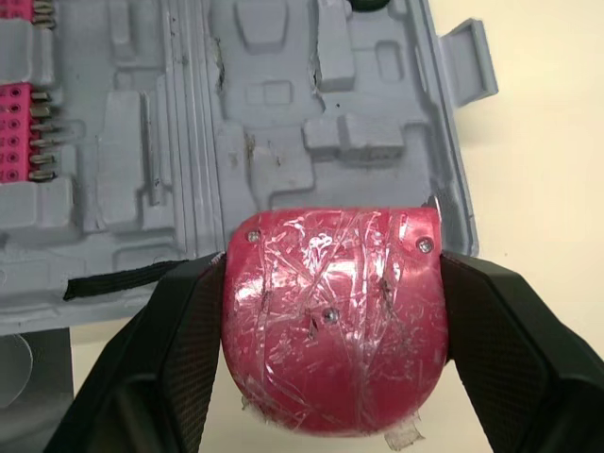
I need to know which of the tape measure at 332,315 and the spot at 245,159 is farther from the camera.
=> the spot at 245,159
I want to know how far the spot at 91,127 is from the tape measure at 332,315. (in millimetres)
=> approx. 157 mm
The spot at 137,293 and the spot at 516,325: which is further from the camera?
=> the spot at 137,293
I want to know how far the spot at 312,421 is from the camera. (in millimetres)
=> approx. 84 mm
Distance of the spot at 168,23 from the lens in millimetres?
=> approx. 171 mm
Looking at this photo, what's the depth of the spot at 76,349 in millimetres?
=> approx. 165 mm
